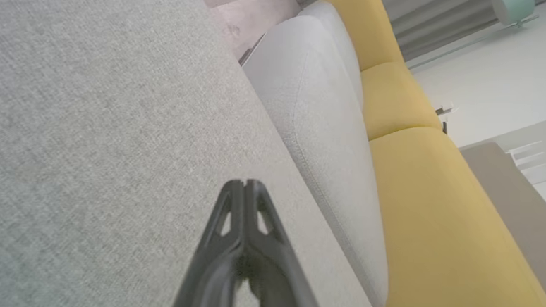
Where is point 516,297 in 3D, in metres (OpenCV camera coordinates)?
(0.539, 0.321, 0.787)

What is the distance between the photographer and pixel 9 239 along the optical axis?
0.343ft

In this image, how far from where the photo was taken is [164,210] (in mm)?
171

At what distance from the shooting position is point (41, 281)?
109 mm

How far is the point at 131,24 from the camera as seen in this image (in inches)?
8.01

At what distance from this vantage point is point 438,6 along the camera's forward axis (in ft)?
10.77

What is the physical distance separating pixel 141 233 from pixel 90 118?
0.06 m

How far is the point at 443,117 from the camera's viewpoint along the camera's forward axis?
2.26 meters

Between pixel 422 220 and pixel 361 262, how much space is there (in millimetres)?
458

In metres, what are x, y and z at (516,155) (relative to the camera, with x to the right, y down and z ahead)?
(1.182, 0.013, 1.762)

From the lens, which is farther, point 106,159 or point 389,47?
point 389,47

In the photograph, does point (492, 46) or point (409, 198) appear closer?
point (409, 198)

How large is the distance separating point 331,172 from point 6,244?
1.976 ft

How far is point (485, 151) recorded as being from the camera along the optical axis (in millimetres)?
1796

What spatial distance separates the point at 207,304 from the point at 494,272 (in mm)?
998

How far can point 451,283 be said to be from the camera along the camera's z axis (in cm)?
86.5

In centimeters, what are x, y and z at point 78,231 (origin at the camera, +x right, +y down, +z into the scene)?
(-7.6, 3.0, 12.7)

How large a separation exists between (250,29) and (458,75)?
177.8 cm

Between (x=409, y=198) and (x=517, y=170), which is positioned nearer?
(x=409, y=198)

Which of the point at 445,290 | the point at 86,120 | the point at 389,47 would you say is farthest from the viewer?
the point at 389,47

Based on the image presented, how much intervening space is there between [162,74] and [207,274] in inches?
6.79

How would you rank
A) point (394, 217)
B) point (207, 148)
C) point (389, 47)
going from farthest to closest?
1. point (389, 47)
2. point (394, 217)
3. point (207, 148)

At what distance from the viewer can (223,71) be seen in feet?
1.02
